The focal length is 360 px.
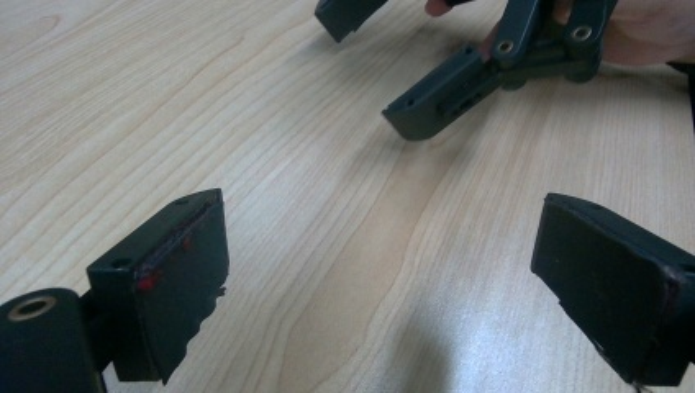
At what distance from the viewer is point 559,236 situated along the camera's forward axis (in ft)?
0.279

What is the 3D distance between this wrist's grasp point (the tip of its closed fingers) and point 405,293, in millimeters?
34

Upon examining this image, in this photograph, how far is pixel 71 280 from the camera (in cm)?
11.9

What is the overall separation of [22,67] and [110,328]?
190mm

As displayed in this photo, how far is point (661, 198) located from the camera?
6.73 inches

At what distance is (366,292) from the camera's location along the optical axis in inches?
5.03

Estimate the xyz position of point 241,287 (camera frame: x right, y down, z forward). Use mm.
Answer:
(-37, 32, 124)

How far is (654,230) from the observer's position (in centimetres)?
15.9

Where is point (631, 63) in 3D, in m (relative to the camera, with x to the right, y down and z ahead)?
(0.145, -0.068, 0.180)

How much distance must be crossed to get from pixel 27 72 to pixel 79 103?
0.124 ft

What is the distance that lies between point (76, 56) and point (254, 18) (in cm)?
10.1

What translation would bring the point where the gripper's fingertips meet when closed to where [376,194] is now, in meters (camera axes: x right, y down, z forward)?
(0.003, -0.009, 0.041)

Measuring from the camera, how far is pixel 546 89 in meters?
0.215

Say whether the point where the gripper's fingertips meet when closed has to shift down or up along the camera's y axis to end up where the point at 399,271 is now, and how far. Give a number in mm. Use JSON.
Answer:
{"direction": "down", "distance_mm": 21}

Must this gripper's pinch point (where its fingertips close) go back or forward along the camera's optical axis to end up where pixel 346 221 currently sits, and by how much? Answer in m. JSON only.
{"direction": "forward", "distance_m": 0.031}

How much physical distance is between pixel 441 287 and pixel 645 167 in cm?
13.8

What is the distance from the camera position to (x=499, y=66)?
125mm

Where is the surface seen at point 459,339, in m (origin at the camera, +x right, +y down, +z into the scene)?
(0.038, 0.049, 0.121)

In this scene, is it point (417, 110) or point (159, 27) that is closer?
point (417, 110)

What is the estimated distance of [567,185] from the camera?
0.555 ft

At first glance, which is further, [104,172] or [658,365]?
[104,172]

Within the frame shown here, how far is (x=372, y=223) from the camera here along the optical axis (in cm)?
14.5

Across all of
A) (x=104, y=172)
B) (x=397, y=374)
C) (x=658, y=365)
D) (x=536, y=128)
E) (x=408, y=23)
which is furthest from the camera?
(x=408, y=23)

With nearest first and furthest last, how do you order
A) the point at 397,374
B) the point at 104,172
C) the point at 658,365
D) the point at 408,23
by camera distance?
the point at 658,365, the point at 397,374, the point at 104,172, the point at 408,23

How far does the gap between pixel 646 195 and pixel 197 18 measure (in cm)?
26.6

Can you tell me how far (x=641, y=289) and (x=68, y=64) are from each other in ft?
0.804

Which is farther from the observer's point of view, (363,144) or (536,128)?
(536,128)
